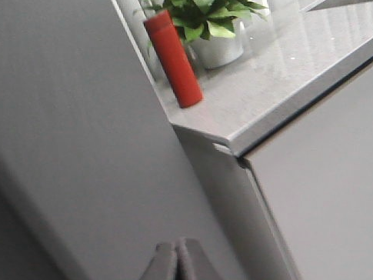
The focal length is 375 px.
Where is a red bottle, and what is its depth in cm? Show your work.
Location: (173, 59)
Endpoints: (161, 65), (185, 54)
Size in the image = √((185 - 161)² + (65 - 54)²) = 26 px
Actual size ≈ 6.4 cm
Depth = focal length × actual size / size in the image = 375 × 6.4 / 26 = 92.3 cm
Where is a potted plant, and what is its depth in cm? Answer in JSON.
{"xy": [203, 3], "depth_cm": 110.9}
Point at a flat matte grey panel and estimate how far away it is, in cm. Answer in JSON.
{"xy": [68, 125], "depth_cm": 54.0}
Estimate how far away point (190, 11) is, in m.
1.127
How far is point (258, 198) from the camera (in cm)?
81.9
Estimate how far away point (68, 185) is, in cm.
55.0
